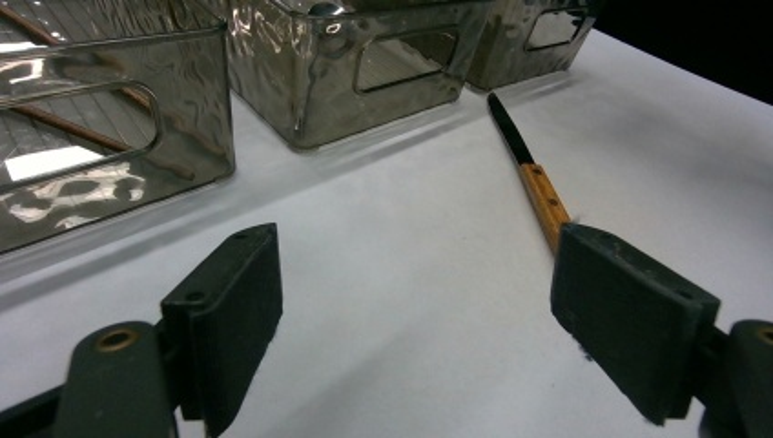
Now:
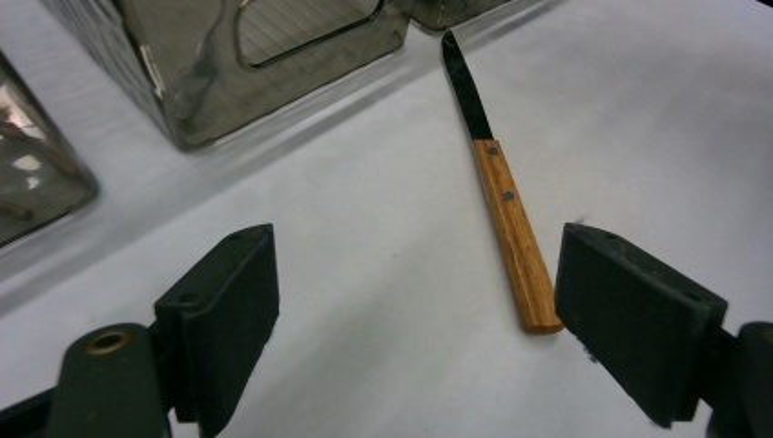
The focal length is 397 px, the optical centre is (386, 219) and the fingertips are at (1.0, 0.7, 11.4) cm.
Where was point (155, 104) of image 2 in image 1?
[288, 110]
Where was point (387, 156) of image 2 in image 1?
[452, 170]
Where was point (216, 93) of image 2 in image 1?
[331, 108]
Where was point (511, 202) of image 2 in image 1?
[556, 206]
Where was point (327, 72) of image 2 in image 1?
[405, 108]
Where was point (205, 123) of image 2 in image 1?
[316, 131]
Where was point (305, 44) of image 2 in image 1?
[398, 82]
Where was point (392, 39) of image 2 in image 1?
[451, 92]
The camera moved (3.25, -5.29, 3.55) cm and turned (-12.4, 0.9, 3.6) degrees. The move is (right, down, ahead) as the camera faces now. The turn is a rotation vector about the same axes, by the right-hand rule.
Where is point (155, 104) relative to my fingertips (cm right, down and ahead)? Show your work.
In image 1: (288, 110)
Lens distortion: small
Without the rotation = (288, 110) rotated by (12.4, -0.9, -3.6) degrees = (262, 17)
Shift in x = 262 − 155 = 107 px
Pixels from centre = 262 − 386 = -124 px
Depth = (focal length × move right − pixels from centre × move ahead) / shift = (397 × 3.25 − (-124) × 3.55) / 107 = (1290.25 − (-440.2)) / 107 = 1730.45 / 107 = 16.2 cm
Right of the camera = (x − centre x) × depth / focal length = (155 − 386) × 16.2 / 397 = -9.4 cm
Down from the camera = (y − centre y) × depth / focal length = (104 − 219) × 16.2 / 397 = -4.7 cm
From the fingertips = (right, down, depth) − fingertips = (-9.4, -4.7, 16.2) − (1.0, 0.7, 11.4) = (-10.4, -5.4, 4.8) cm
If I closed now, would that point be between the fingertips? no
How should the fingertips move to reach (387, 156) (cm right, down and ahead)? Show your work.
In image 1: (452, 170)
Lens distortion: small
Without the rotation = (452, 170) rotated by (12.4, -0.9, -3.6) degrees = (443, 75)
Shift in y = 75 − 156 = -81 px
Pixels from centre = 75 − 219 = -144 px
Depth = (focal length × move down − pixels from centre × move ahead) / shift = (397 × (-5.29) − (-144) × 3.55) / (-81) = (-2100.13 − (-511.2)) / (-81) = -1588.93 / (-81) = 19.6 cm
Right of the camera = (x − centre x) × depth / focal length = (387 − 386) × 19.6 / 397 = 0.0 cm
Down from the camera = (y − centre y) × depth / focal length = (156 − 219) × 19.6 / 397 = -3.1 cm
From the fingertips = (right, down, depth) − fingertips = (0.0, -3.1, 19.6) − (1.0, 0.7, 11.4) = (-1.0, -3.8, 8.2) cm
If I closed now, would that point be between the fingertips? no
